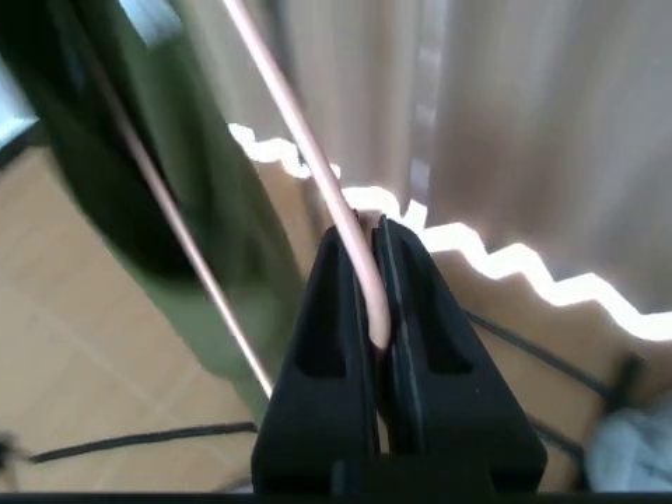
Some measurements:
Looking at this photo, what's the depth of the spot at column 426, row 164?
Roughly 1.043 m.
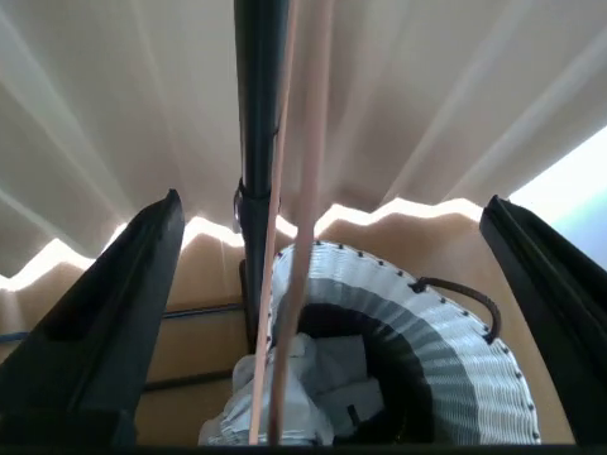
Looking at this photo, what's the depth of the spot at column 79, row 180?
Roughly 0.735 m.
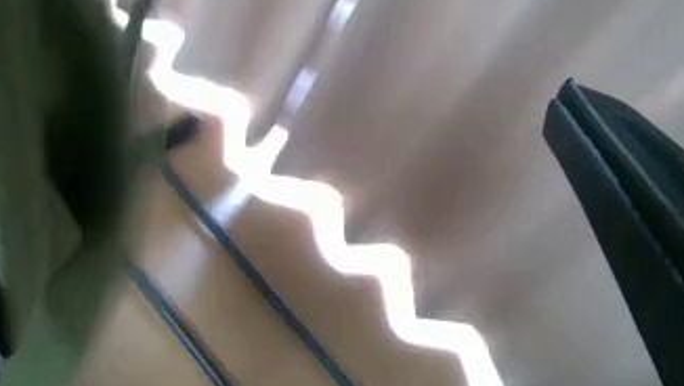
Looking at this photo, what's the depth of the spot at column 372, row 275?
Roughly 1.176 m.
